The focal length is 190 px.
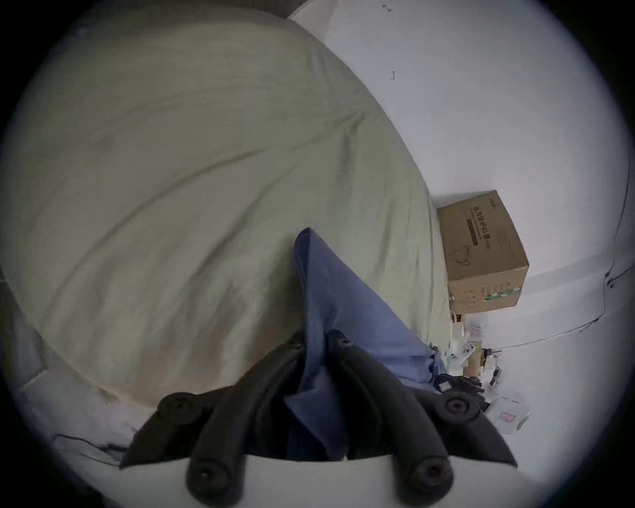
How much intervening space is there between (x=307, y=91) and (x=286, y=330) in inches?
13.87

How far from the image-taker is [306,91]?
23.9 centimetres

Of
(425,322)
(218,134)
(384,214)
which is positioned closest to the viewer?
(218,134)

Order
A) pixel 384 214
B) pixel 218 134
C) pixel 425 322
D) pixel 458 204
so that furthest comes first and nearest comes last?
pixel 458 204 → pixel 425 322 → pixel 384 214 → pixel 218 134

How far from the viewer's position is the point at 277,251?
0.486 ft

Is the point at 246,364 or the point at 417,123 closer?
the point at 246,364

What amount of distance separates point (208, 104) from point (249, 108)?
0.154ft

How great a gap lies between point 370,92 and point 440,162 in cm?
57.7

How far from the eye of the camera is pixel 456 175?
902 mm

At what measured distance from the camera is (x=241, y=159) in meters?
0.137

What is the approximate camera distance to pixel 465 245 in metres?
0.868

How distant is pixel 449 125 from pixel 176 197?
119.2 centimetres

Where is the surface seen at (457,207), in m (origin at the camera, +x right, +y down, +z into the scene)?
(0.965, -0.328, 1.041)

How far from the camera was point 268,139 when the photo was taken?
16.1 centimetres

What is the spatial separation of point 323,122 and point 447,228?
3.722ft

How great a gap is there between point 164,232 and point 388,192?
38.6 centimetres

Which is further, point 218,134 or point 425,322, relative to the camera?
point 425,322

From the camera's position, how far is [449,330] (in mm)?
719

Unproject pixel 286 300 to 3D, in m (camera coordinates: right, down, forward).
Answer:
(-0.025, 0.036, 0.144)

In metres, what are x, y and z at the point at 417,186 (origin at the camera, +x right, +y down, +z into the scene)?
(0.430, -0.295, 0.704)

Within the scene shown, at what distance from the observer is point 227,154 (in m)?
0.128

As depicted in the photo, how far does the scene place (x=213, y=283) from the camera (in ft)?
0.353
